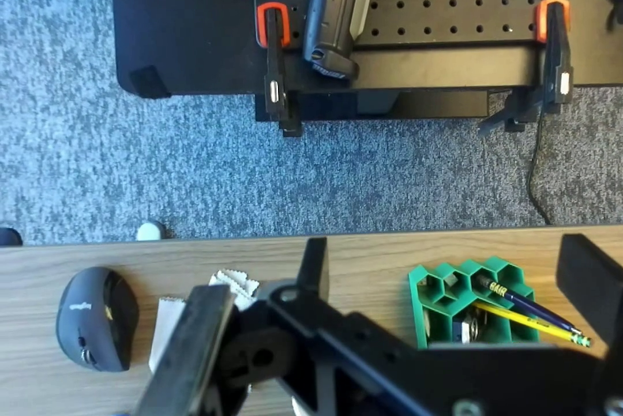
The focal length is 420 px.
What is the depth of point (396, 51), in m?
0.419
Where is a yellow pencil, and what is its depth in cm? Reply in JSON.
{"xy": [580, 340], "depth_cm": 31.8}
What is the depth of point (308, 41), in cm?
37.3
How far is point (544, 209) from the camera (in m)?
1.221
